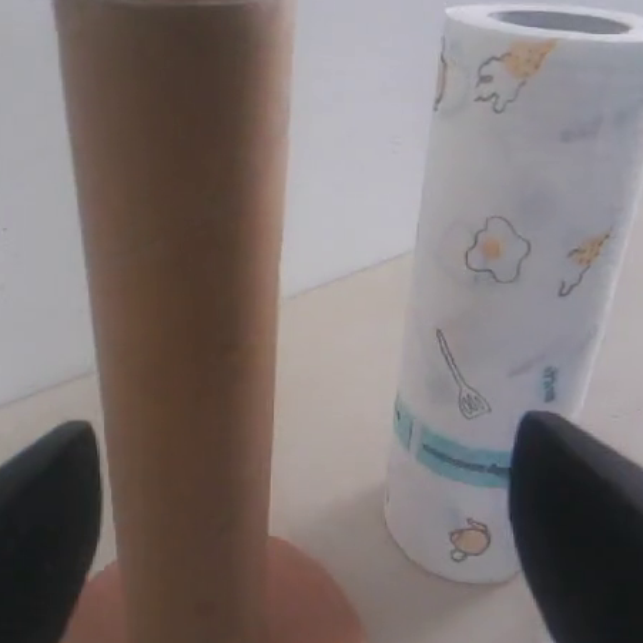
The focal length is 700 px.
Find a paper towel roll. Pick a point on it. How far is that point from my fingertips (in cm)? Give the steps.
Where the fingertips would meet: pixel (316, 497), depth: about 12.0 cm
Paper towel roll: pixel (548, 106), depth: about 22.5 cm
Ahead = object depth - fingertip depth = 22.5 - 12.0 = 10.5 cm
Right of the fingertips: about 7.5 cm
Down from the fingertips: about -9.7 cm
Total distance = sqrt(ahead^2 + right^2 + down^2) = sqrt(10.5^2 + 7.5^2 + (-9.7)^2) = 16.1 cm
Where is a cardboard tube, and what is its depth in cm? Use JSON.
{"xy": [177, 86], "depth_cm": 13.6}
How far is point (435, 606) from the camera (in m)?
0.322
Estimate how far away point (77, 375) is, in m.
0.461
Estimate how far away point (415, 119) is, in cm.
54.7
